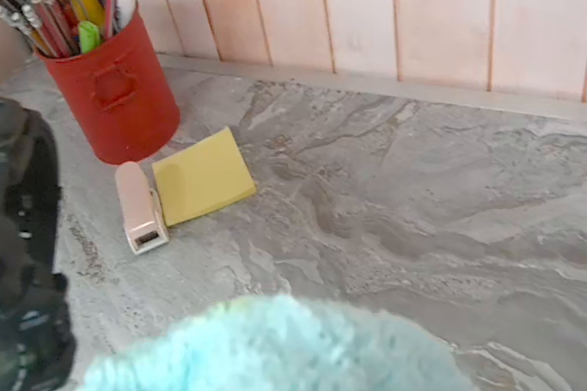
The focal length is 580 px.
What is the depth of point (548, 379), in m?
0.31
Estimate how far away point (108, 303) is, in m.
0.43
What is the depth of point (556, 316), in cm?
32.7
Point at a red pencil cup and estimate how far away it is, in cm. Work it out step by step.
Pixel: (111, 83)
Endpoints: (96, 48), (148, 156)
Span in the image = sqrt((148 - 96)^2 + (156 - 48)^2) = 120 px
Actual span: about 11.1 cm
Distance = focal length * actual span / span in the image = 580 * 11.1 / 120 = 53.6 cm
